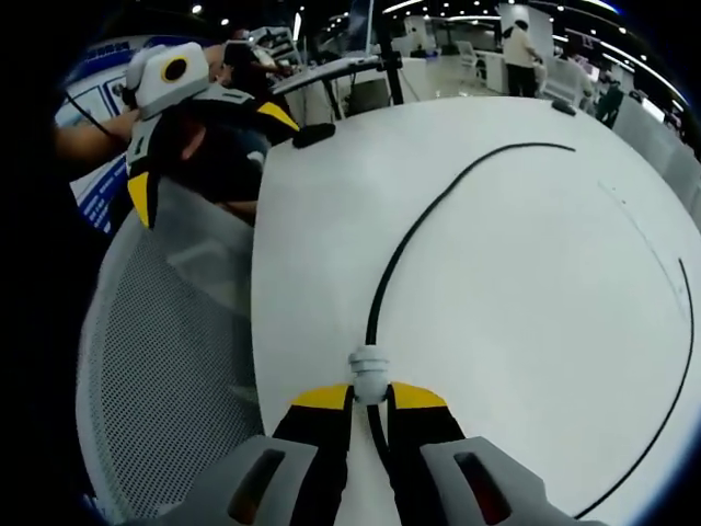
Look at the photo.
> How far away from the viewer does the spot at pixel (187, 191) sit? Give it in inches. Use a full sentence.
Measured from the camera, the spot at pixel (187, 191) is 10.0in away.
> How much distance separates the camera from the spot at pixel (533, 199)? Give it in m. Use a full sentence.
From where the picture was taken, the spot at pixel (533, 199) is about 0.232m away.
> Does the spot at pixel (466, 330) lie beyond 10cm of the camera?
yes
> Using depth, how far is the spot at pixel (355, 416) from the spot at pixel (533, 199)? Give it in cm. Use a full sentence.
A straight line from the spot at pixel (355, 416) to the spot at pixel (533, 199) would be 32.1cm long.
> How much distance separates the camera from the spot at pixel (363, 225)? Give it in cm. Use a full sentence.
In this image, the depth of the spot at pixel (363, 225) is roughly 26.6cm.
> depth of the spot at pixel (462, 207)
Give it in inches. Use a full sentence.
The range from the camera to the spot at pixel (462, 207) is 9.8in.
